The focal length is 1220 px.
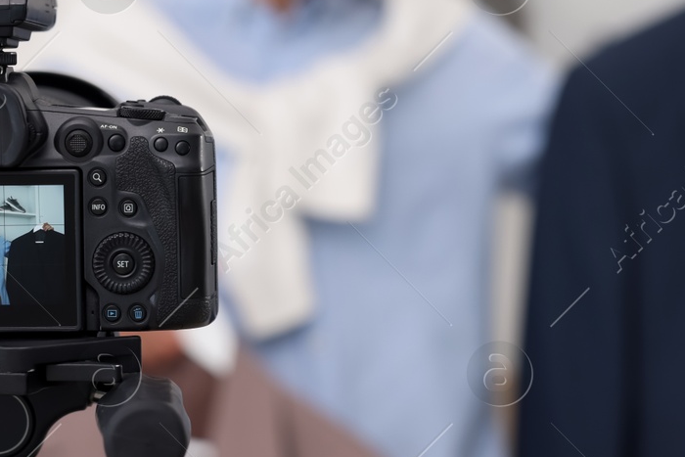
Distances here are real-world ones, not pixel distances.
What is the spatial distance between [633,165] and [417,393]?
0.31 metres

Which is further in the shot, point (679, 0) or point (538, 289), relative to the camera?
point (679, 0)

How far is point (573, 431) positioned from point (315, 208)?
336 millimetres

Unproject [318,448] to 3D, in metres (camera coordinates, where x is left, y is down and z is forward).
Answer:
(0.02, 0.20, 1.09)

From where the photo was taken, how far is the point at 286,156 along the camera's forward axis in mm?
1189

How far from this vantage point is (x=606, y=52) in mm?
1260

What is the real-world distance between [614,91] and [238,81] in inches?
14.9

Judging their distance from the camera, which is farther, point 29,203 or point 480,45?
point 480,45

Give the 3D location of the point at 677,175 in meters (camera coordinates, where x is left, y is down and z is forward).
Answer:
(-0.33, -0.05, 1.21)

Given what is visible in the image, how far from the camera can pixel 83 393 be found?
473 millimetres

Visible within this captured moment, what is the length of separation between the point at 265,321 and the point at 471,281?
0.21 meters

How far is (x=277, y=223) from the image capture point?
46.8 inches

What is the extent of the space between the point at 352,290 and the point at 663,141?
34 centimetres

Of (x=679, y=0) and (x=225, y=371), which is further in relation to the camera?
(x=679, y=0)

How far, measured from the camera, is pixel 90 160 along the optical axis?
1.57 ft

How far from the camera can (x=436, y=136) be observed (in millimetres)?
1257

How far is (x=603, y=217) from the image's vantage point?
4.00 feet

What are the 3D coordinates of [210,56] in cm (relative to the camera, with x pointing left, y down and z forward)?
(13, -17, 122)

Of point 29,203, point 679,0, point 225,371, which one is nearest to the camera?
point 29,203

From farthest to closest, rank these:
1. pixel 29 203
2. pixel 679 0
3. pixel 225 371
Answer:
1. pixel 679 0
2. pixel 225 371
3. pixel 29 203

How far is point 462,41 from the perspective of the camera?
1286 millimetres

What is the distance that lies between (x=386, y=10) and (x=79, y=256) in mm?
830

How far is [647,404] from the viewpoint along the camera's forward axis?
4.04 feet
